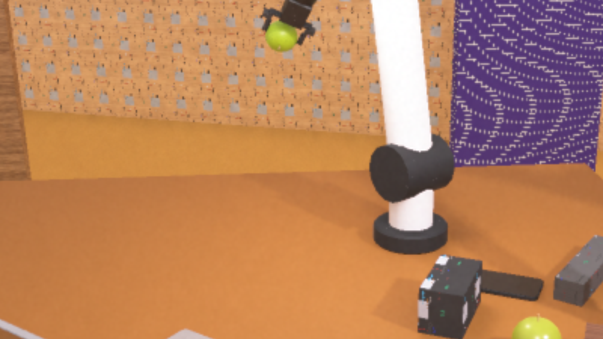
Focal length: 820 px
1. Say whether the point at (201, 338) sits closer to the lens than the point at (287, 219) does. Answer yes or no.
yes
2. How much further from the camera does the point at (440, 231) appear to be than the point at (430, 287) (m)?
0.28m
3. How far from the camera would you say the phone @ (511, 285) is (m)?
1.30m
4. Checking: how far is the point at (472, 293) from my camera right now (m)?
1.20m
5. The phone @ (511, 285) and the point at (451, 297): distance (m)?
0.20m
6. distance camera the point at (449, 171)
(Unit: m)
1.44m
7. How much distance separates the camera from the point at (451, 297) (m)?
1.15m
